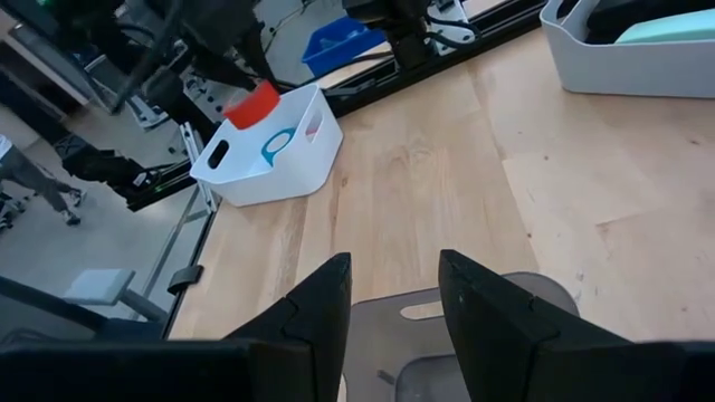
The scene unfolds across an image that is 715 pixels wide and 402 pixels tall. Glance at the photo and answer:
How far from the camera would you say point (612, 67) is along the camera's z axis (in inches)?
12.36

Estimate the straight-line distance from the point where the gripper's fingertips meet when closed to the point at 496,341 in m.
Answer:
0.043

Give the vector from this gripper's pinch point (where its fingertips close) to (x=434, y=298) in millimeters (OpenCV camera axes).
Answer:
(34, 38, 105)

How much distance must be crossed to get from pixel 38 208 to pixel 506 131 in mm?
5884

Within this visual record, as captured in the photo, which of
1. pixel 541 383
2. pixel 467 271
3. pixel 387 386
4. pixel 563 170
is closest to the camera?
pixel 541 383

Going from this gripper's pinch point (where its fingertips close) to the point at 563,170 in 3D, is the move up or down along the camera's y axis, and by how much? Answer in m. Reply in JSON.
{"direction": "up", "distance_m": 0.048}

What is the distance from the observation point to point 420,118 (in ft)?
1.520

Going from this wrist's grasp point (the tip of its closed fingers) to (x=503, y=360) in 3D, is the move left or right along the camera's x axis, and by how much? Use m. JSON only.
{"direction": "right", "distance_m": 0.017}

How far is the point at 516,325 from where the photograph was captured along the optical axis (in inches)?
2.48

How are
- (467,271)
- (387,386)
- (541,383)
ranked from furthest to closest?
(387,386) > (467,271) > (541,383)

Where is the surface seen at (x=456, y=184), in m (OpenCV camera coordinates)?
(0.097, -0.019, 0.363)

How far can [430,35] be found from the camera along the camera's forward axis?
1.623 feet

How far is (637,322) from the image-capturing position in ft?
0.724

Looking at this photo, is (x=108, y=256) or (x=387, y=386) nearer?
(x=387, y=386)

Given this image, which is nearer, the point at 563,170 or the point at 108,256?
the point at 563,170

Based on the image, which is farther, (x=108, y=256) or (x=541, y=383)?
(x=108, y=256)

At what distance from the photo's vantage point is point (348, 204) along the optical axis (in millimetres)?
428

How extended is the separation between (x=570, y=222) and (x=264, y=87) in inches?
12.46

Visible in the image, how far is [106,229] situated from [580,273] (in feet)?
12.003

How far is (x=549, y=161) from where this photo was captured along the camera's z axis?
32.6cm

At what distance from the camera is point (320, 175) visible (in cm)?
46.8

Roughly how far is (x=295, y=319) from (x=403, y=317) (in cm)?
18.0

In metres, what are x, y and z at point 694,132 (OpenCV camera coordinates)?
(0.259, -0.055, 0.277)

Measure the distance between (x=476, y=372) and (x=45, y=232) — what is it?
5010 mm

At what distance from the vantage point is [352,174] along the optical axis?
461 mm

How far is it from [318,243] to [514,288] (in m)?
0.342

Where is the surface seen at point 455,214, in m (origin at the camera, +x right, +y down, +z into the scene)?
(0.090, 0.010, 0.340)
